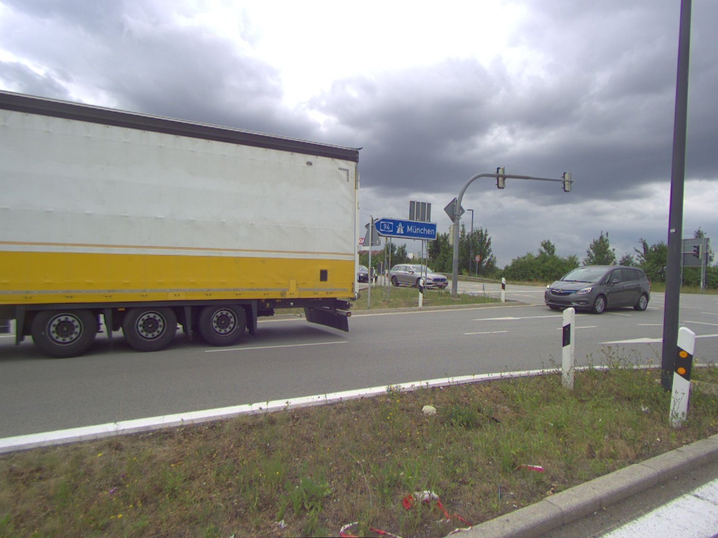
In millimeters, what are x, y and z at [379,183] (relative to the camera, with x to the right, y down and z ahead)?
(456, -1881, 10098)

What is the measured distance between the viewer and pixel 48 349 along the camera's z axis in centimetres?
739

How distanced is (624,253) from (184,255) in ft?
155

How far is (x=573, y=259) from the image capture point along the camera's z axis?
45.8 meters

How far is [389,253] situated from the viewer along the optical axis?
6748 centimetres

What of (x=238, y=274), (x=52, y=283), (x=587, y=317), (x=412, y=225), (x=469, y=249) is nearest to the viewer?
(x=52, y=283)

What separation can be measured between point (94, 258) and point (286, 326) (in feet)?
15.5

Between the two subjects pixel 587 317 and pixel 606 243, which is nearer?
pixel 587 317

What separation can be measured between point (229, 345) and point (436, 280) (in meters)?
20.7

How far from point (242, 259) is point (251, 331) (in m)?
1.39

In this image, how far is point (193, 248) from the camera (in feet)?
26.2

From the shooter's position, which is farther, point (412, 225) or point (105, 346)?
point (412, 225)

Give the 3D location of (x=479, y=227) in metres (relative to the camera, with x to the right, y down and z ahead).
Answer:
(13.71, -4.64, 51.44)

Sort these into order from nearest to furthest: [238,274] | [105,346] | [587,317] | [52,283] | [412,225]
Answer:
[52,283] < [105,346] < [238,274] < [587,317] < [412,225]

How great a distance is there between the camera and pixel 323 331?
10066 millimetres

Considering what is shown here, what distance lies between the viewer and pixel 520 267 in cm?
4587

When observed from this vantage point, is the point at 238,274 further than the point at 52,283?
Yes

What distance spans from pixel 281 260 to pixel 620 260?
4546cm

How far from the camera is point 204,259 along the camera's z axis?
26.6 feet

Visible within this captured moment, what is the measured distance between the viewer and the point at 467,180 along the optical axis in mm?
21298

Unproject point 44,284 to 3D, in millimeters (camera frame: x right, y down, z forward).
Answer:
(-4982, 245, 6764)

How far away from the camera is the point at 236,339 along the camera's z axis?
344 inches

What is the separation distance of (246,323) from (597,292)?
12709 millimetres
